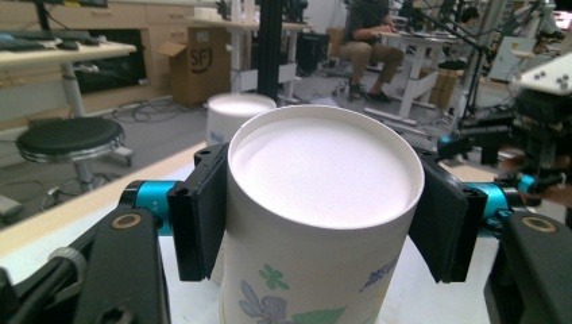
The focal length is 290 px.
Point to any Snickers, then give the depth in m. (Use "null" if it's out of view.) null
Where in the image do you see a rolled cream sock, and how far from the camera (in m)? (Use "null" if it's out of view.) null
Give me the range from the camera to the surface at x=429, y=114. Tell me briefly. Depth: 2.85 m.
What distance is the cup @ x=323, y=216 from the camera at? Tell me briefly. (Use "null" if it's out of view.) 0.07 m, roughly.
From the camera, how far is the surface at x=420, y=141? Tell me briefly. It's about 2.26 m away.
